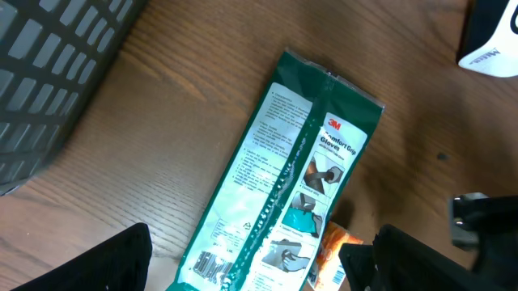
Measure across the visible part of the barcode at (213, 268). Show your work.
Physical size ≈ 3.4 cm
Endpoints: (197, 261), (226, 274)
Size in the image = √((226 − 197)² + (274 − 261)²) = 32 px
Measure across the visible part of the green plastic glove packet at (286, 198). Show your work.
Physical size ≈ 12.8 cm
Endpoints: (226, 169), (328, 219)
Size in the image = √((328 − 226)² + (219 − 169)²) = 114 px
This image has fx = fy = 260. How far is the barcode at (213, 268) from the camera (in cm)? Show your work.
Distance = focal length × physical size / size in the image = 260 × 3.4 / 32 = 27.6 cm
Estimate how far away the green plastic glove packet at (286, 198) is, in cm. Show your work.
Distance = focal length × physical size / size in the image = 260 × 12.8 / 114 = 29.2 cm
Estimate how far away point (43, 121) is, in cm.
22.6
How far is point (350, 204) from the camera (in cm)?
34.0
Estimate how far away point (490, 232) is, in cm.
18.4
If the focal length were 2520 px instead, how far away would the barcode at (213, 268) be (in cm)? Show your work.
Distance = focal length × physical size / size in the image = 2520 × 3.4 / 32 = 267.8 cm
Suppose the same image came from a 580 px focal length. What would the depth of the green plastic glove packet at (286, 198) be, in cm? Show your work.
Distance = focal length × physical size / size in the image = 580 × 12.8 / 114 = 65.1 cm
